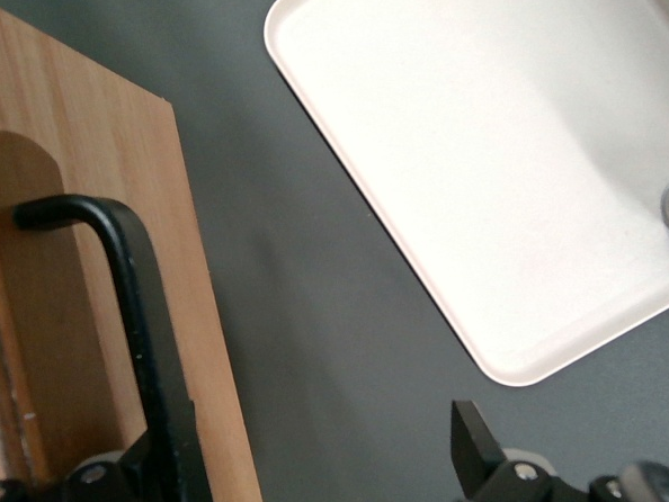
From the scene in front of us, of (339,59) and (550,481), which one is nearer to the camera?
(550,481)

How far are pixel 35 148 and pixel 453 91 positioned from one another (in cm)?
30.3

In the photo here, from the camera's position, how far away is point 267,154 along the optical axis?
15.22 inches

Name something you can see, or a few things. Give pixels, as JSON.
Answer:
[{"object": "black wire handle", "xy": [139, 328]}]

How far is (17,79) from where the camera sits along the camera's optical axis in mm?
142

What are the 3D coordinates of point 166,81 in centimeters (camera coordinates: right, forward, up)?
(-15.2, 39.8, 15.4)

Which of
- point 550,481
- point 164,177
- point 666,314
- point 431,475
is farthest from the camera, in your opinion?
point 431,475

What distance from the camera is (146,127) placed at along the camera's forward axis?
0.213 m

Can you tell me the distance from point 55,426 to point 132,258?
53 mm

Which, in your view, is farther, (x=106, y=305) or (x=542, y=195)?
(x=542, y=195)

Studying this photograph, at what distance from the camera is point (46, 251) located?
0.135m

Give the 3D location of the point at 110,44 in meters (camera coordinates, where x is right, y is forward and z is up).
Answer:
(-0.206, 0.405, 0.190)

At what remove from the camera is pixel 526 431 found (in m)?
0.363

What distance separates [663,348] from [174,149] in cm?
39.1

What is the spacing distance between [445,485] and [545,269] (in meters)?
0.211

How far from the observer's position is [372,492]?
39.2 cm

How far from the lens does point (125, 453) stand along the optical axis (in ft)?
0.360

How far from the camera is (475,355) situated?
1.188 feet
